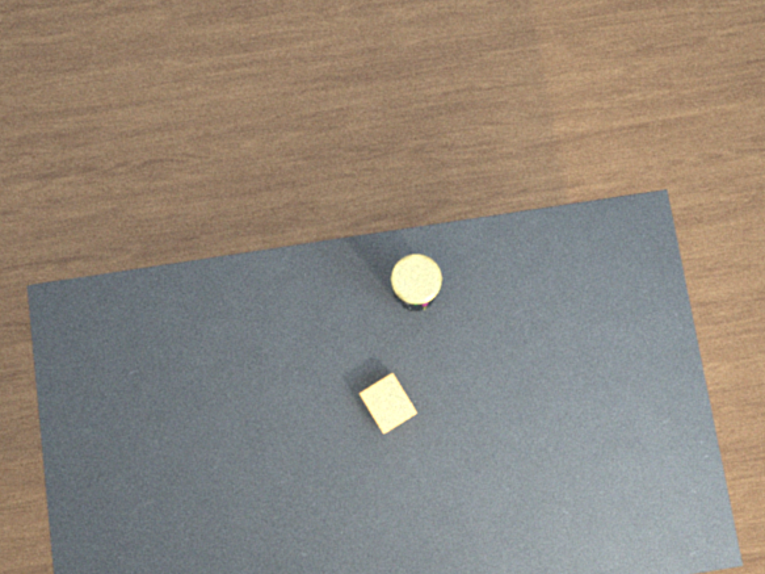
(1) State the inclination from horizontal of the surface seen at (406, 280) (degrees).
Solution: 0°
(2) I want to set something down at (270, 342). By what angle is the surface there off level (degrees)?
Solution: 0°
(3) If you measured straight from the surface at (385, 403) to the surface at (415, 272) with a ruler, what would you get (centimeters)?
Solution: 20.5 centimetres
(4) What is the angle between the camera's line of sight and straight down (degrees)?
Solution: 8°
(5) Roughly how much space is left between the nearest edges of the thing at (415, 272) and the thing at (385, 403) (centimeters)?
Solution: 9.6 centimetres
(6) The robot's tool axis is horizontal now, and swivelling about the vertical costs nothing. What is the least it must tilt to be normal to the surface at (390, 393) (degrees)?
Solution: 90°
